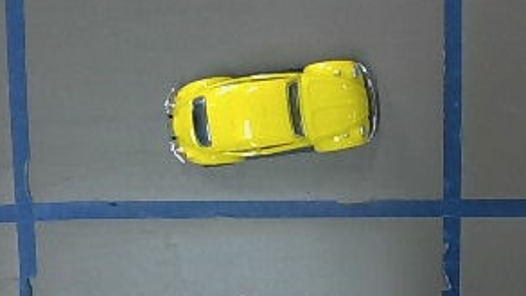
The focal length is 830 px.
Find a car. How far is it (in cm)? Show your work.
Pixel: (322, 110)
Edges: (172, 128), (376, 99)
Size in the image = sqrt((376 - 172)**2 + (128 - 99)**2) = 206 px
Actual size ~ 11.1 cm
Depth = focal length * actual size / size in the image = 830 * 11.1 / 206 = 44.7 cm
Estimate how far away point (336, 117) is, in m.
0.43
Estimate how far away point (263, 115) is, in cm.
43.3
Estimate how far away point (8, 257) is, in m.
0.47
